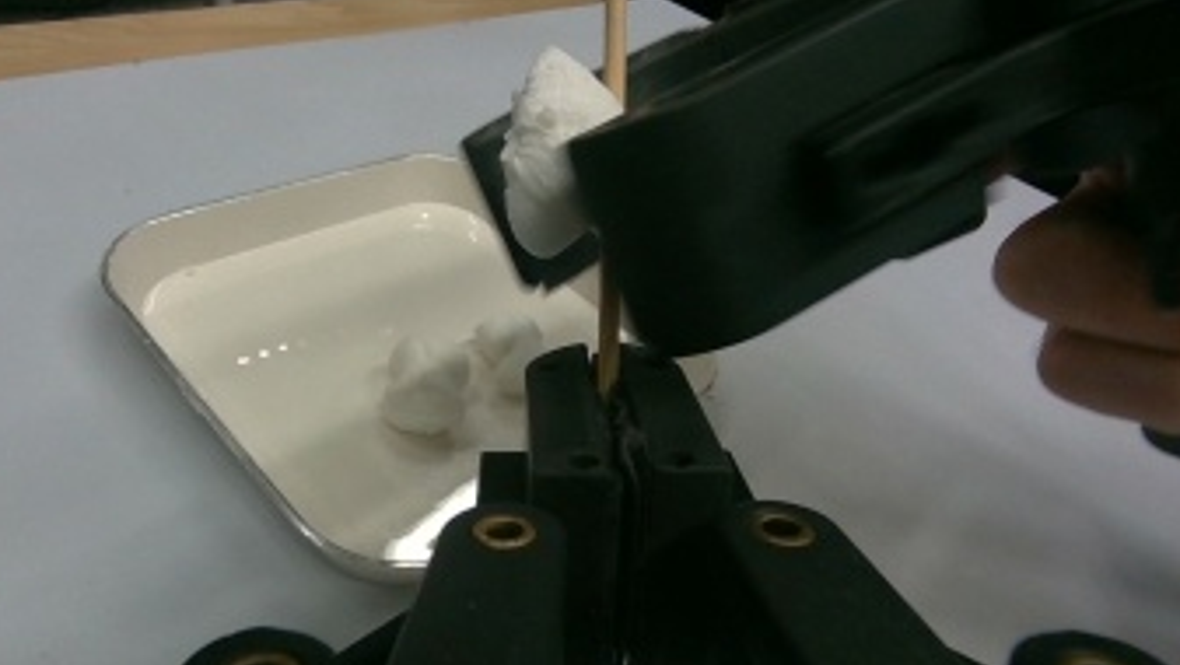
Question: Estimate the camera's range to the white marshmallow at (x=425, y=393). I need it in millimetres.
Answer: 215 mm

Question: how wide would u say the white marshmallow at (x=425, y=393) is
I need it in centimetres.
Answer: 2.1 cm

